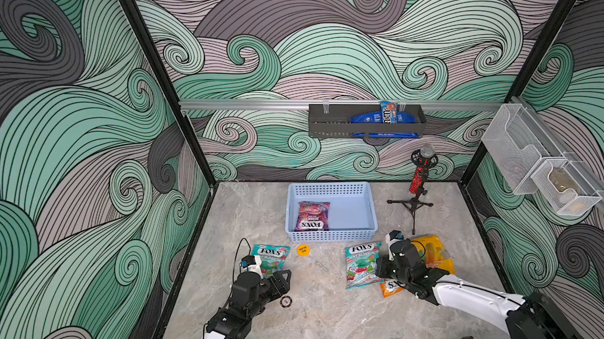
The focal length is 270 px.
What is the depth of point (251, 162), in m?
1.19
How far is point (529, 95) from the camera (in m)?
0.89
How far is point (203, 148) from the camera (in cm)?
114.0
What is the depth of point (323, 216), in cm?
108.5
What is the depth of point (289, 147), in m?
1.15
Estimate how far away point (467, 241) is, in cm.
103.1
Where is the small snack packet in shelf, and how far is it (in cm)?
(389, 109), 92.4 cm
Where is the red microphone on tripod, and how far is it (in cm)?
(423, 159), 97.7 cm
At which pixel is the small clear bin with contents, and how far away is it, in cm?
(558, 180), 68.9 cm
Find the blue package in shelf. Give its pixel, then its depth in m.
(371, 117), 0.949 m
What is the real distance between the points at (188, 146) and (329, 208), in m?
0.63
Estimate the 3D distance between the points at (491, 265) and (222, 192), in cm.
112.8
